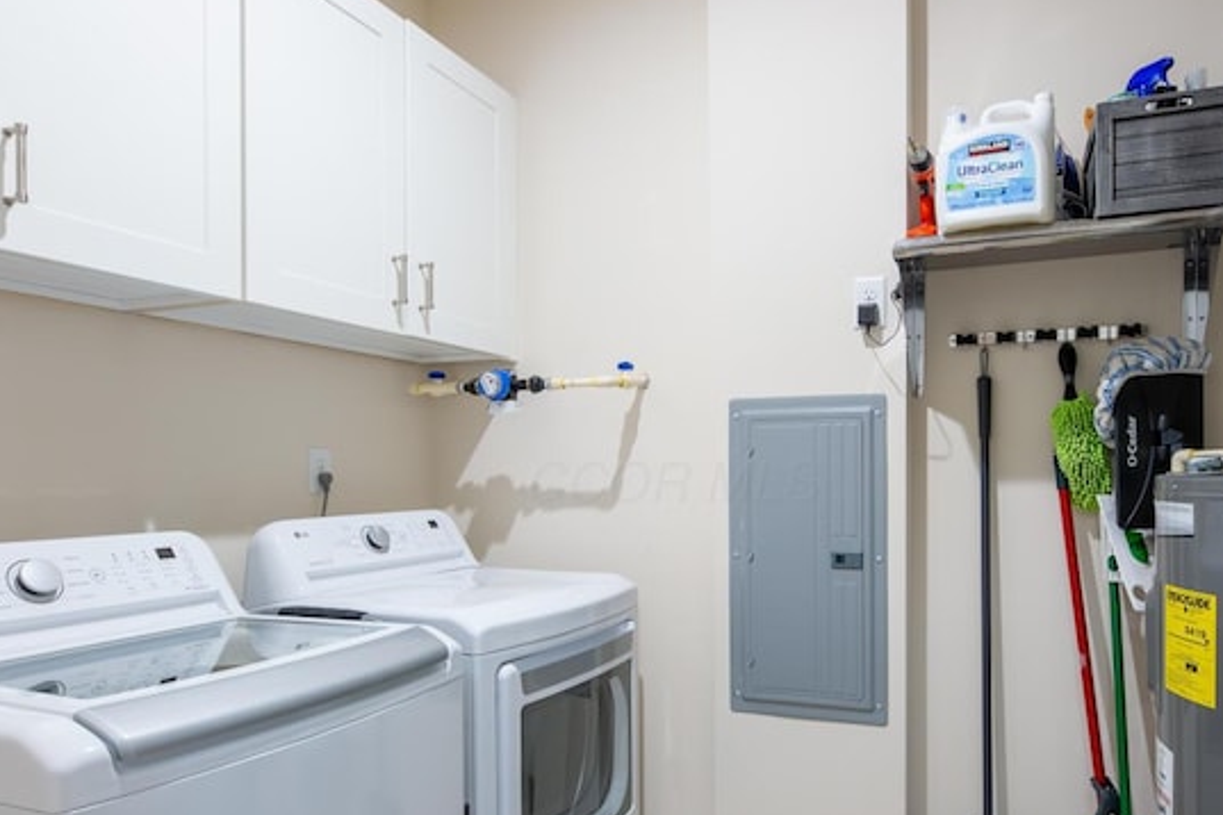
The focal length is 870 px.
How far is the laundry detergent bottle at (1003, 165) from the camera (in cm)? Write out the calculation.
Edge pixels: (998, 103), (997, 230)
Physical size ≈ 27.2 cm
Size in pixels = √((998 - 997)² + (230 - 103)²) = 127 px
Distance from the camera = focal length · physical size / size in pixels = 870 · 27.2 / 127 = 186.3 cm
